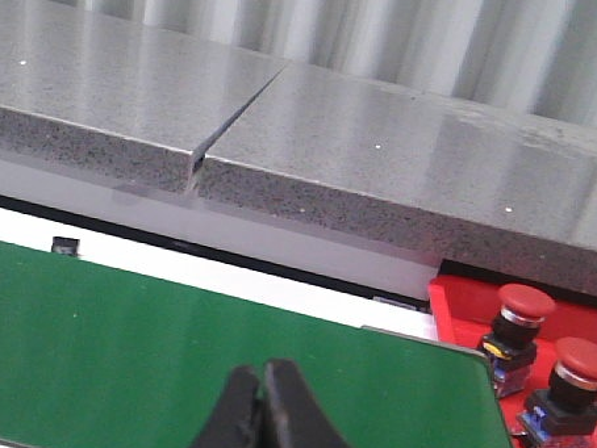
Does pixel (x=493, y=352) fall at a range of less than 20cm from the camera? No
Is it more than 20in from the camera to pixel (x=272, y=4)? Yes
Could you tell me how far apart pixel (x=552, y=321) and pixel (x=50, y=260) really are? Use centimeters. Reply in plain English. The 3D distance between pixel (x=552, y=321) and pixel (x=50, y=260) comes to 40.6cm.
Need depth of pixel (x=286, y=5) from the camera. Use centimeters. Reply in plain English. From where the picture was taken, pixel (x=286, y=5) is about 104.7cm away.
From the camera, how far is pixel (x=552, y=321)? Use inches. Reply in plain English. The camera sees pixel (x=552, y=321) at a depth of 21.9in.
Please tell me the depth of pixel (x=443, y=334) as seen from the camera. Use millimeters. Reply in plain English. Relative to the camera, pixel (x=443, y=334) sits at a depth of 480mm.
